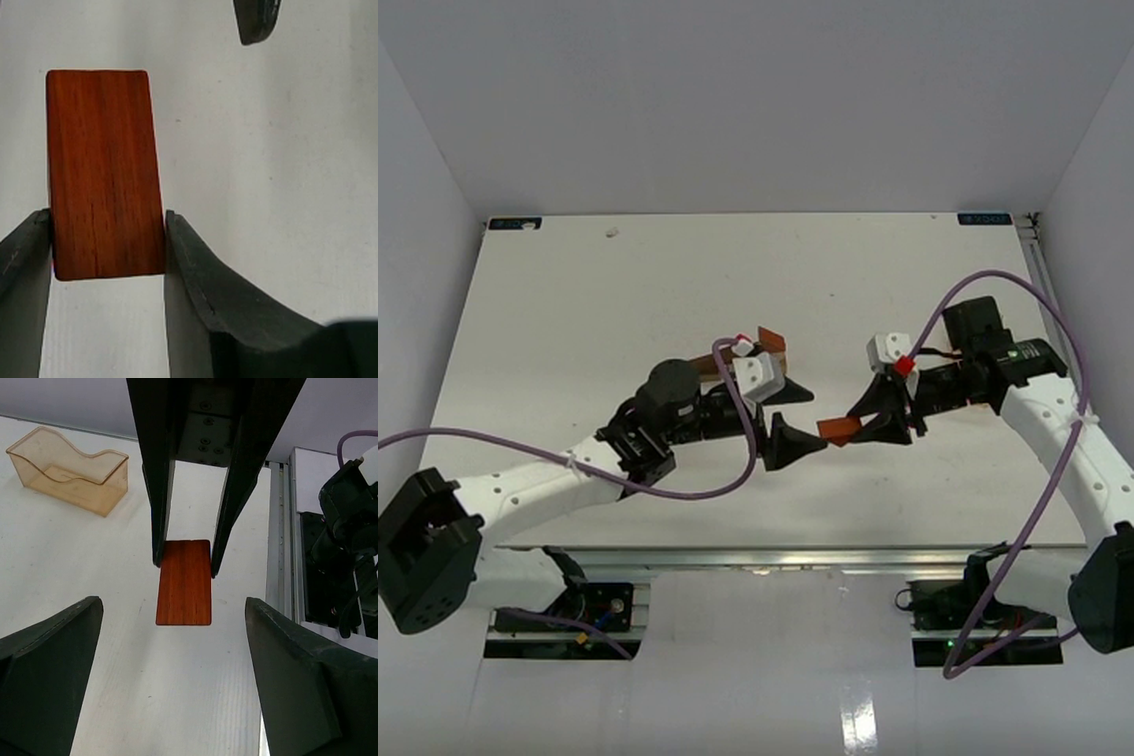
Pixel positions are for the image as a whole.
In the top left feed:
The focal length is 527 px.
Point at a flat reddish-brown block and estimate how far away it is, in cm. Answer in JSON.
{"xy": [103, 173], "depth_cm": 14.3}
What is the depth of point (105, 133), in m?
0.15
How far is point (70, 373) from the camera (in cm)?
31.1
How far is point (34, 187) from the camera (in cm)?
34.5
